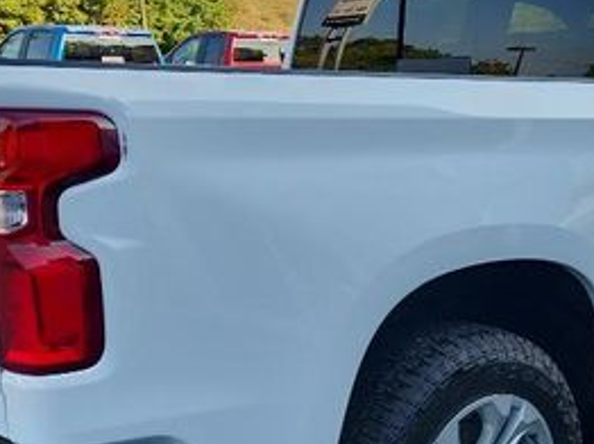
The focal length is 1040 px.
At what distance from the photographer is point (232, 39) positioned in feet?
51.3

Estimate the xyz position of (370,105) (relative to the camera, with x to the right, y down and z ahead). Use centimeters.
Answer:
(16, -25, 228)

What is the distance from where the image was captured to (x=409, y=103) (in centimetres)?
235

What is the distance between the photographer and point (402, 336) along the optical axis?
257cm

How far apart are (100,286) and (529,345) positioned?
1.26m

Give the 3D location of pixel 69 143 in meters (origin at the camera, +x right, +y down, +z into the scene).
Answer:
(-0.41, -0.14, 1.92)

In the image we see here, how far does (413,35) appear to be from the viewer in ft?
12.8

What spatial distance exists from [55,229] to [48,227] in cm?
1

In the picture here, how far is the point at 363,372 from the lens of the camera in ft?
8.14

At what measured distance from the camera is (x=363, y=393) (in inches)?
97.1

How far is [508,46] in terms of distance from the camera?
352 cm

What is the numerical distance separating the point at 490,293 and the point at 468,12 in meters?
1.25

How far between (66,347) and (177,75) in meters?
0.56

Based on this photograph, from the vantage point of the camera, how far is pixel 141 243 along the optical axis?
1953mm

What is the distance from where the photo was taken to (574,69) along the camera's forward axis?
334 centimetres

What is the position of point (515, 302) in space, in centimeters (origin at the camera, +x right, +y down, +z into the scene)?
(62, 23, 290)
